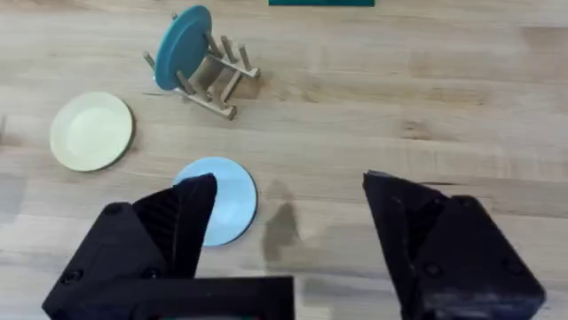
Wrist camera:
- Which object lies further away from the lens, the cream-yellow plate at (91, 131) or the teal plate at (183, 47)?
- The cream-yellow plate.
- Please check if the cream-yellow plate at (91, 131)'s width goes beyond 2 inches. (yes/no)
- Yes.
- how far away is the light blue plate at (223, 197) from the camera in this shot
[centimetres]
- 41.9 centimetres.
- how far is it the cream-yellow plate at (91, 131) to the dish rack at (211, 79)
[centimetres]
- 18.3 centimetres.
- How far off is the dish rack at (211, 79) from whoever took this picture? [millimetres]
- 469 millimetres.
